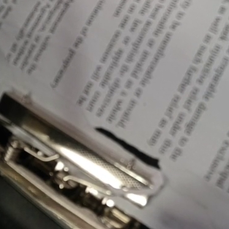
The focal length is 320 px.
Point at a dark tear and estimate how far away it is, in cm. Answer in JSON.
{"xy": [126, 146], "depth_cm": 11.2}
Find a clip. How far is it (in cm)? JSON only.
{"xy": [87, 170], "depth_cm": 11.4}
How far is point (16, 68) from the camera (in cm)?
13.1
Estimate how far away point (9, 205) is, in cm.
12.3
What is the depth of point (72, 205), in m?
0.11
